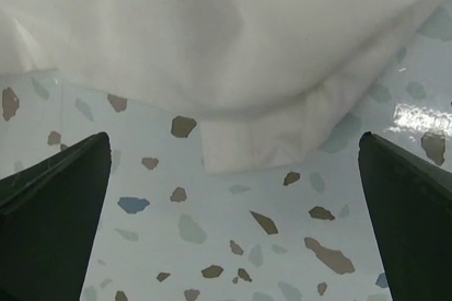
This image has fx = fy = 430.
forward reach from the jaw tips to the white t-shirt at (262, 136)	4 cm
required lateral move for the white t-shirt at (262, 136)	right
